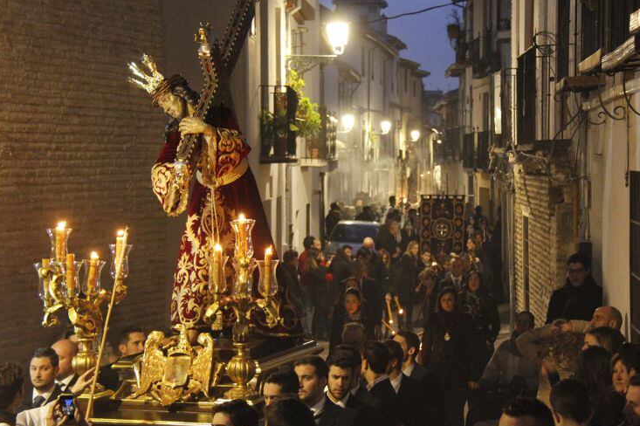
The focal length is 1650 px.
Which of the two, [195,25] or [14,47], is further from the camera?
[195,25]

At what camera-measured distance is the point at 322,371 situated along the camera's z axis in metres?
9.06

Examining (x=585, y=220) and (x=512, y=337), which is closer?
(x=512, y=337)

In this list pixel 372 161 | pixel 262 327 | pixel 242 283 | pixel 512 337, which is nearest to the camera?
pixel 242 283

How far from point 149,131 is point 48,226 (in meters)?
2.55

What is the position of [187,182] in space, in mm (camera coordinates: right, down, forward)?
(-788, -184, 9825)

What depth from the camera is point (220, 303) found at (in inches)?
356

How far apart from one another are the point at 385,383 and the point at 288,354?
62 centimetres

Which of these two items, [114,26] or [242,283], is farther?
[114,26]

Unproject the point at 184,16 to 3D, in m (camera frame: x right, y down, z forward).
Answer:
(-1.60, -2.33, 19.59)

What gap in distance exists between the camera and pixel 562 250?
2000 centimetres

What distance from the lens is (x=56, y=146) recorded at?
670 inches

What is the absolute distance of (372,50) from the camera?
7452 centimetres

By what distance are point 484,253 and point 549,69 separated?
9380 mm

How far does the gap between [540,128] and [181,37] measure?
18.5 feet

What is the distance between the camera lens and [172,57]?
19.4 metres

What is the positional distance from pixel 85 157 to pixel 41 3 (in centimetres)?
185

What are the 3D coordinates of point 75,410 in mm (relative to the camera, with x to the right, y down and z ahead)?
(-1213, 982, 8207)

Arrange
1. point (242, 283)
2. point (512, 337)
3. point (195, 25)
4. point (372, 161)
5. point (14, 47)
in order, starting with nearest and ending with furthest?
point (242, 283)
point (512, 337)
point (14, 47)
point (195, 25)
point (372, 161)

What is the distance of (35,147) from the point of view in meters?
16.5

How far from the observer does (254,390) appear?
9.29m

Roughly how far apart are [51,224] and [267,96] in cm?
1039

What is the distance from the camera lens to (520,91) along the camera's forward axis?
74.2 feet
